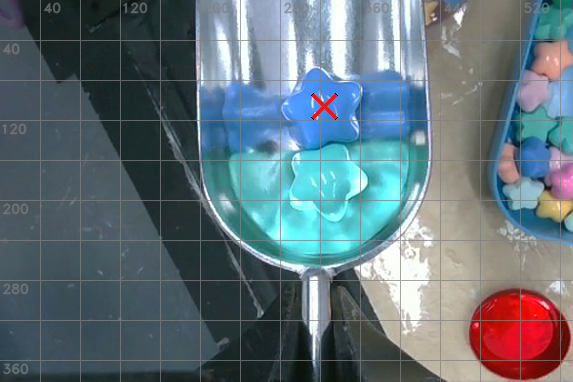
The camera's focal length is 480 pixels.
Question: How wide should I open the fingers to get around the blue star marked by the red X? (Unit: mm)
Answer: 18

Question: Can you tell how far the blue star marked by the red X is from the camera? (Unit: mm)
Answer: 115

